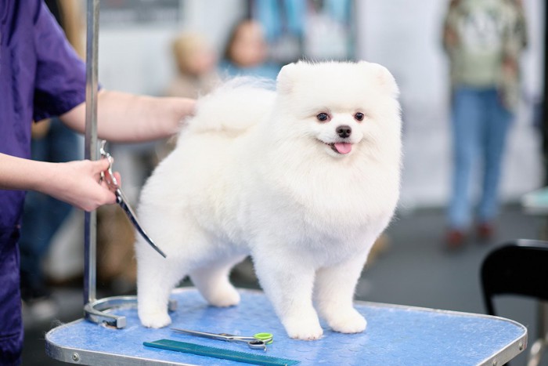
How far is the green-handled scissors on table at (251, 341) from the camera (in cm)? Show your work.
Endpoints: (173, 330), (273, 336)
True span ≈ 19.9 cm
Span in the image = √((273 − 173)² + (336 − 330)²) = 100 px
Focal length ≈ 1330 px
Distance = focal length × true span ÷ span in the image = 1330 × 19.9 ÷ 100 = 264.7 cm
